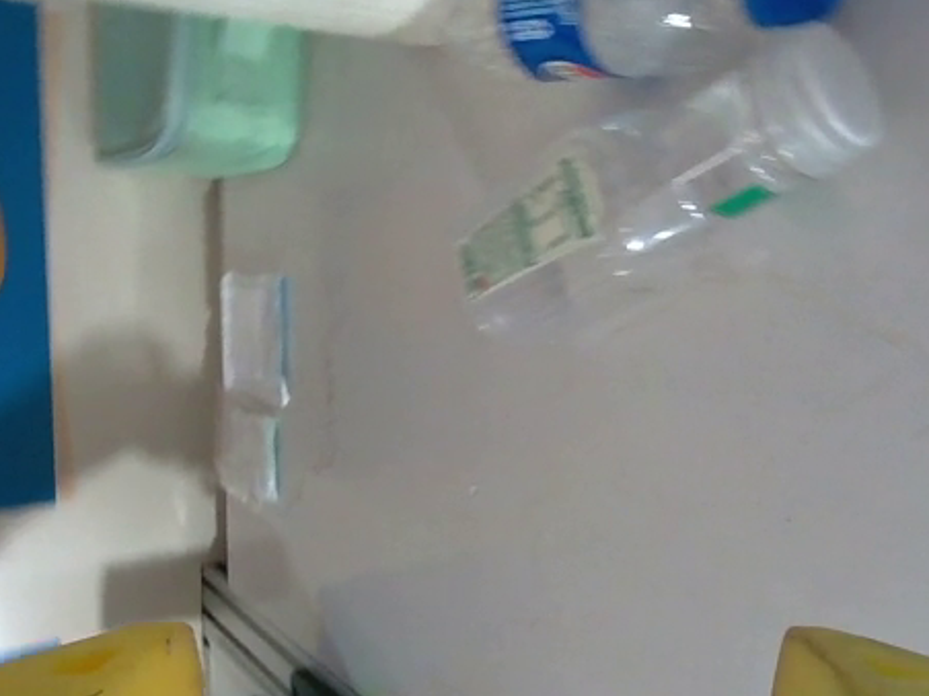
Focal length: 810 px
Query: Suppose a toss meant for the white cap @ 816,99 hit the bottle @ 625,196 instead. Did it go wide to the right or left of the target, as seen by the camera?
Result: Left.
Query: Which way should I push the white cap @ 816,99 to get it closer to the bottle @ 625,196: right or left, from the camera's view?
Result: Left.
